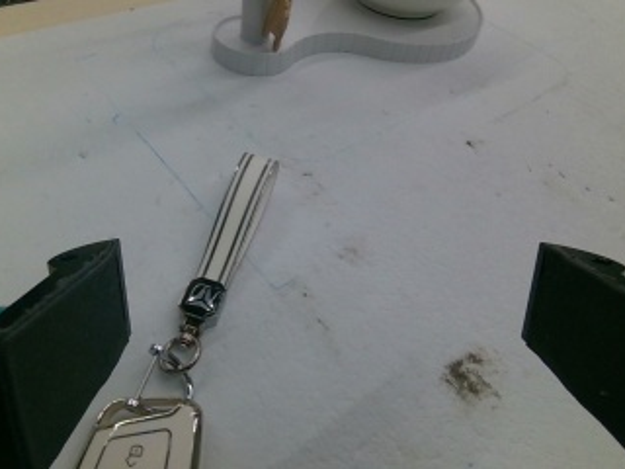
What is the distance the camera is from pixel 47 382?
2.40 inches

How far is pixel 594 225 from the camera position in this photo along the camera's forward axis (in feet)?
0.822

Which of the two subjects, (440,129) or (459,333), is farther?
(440,129)

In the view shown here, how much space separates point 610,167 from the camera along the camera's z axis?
28.9 cm

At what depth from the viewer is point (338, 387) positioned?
6.59 inches

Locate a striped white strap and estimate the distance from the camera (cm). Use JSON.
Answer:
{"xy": [239, 221], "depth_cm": 18.9}

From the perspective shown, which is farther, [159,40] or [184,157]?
[159,40]

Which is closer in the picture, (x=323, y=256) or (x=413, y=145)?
(x=323, y=256)

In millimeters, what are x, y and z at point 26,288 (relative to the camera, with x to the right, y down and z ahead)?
(-120, 22, 168)

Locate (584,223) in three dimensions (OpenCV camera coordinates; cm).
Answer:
(15.4, -0.6, 25.1)

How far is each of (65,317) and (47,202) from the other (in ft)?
0.523

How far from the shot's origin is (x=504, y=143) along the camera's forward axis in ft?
0.937

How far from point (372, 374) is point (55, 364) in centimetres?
13.2

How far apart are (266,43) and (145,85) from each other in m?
0.087

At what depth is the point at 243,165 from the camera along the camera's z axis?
0.202m

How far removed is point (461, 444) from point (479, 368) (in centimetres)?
3.4

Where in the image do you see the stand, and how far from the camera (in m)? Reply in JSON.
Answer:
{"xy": [358, 45], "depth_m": 0.321}

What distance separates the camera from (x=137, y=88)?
10.19 inches

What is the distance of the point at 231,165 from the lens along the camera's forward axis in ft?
0.760

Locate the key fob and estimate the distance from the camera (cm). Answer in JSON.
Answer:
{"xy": [147, 440], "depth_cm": 13.0}
